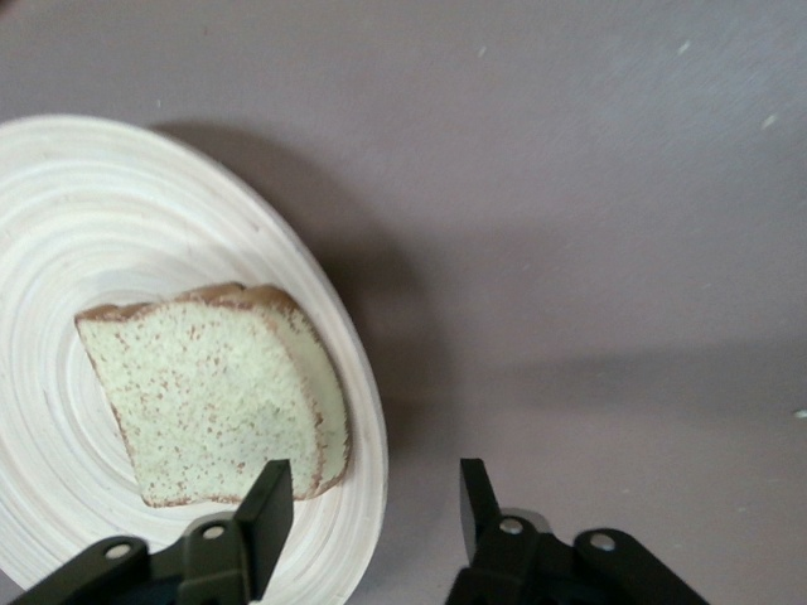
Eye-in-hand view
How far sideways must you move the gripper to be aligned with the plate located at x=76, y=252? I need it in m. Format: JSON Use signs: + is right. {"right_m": -0.160}
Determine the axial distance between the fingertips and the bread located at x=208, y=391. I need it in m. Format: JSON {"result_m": 0.055}
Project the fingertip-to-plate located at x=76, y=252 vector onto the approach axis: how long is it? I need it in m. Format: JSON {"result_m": 0.099}
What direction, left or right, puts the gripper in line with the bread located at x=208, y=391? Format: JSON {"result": "left"}
